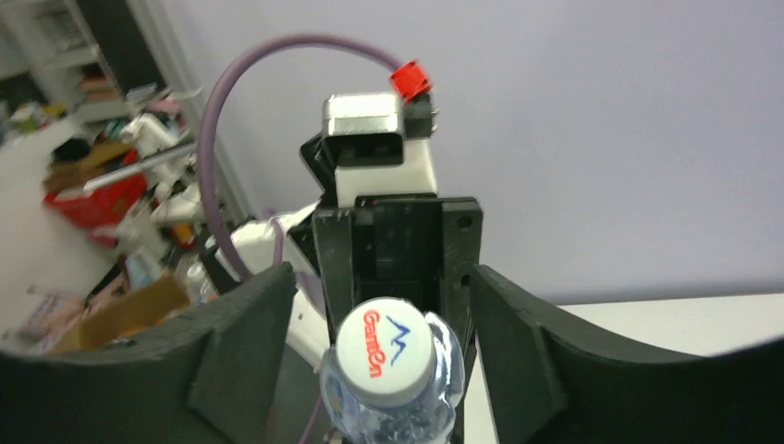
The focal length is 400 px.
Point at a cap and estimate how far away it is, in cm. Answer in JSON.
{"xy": [385, 347], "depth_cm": 12.3}
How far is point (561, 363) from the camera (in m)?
0.075
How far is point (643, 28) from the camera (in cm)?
52.3
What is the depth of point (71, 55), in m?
2.268
